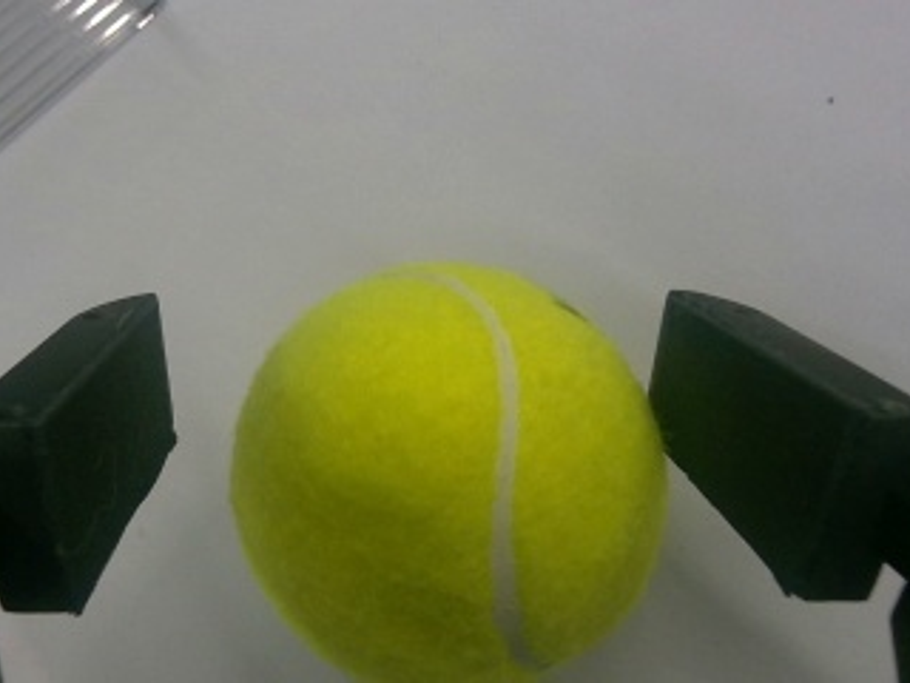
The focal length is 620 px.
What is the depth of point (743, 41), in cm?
16.0
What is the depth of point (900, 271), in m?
0.13
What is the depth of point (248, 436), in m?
0.09
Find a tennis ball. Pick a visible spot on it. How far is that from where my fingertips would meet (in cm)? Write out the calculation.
Where the fingertips would meet: pixel (414, 377), depth ≈ 11.2 cm
Tennis ball: pixel (447, 456), depth ≈ 7.3 cm
Forward = object depth - fingertip depth = 7.3 - 11.2 = -3.9 cm
Right of the fingertips ≈ 0.1 cm
Down from the fingertips ≈ 0.7 cm
Distance = √(forward² + right² + down²) = √((-3.9)² + 0.1² + 0.7²) = 4.0 cm
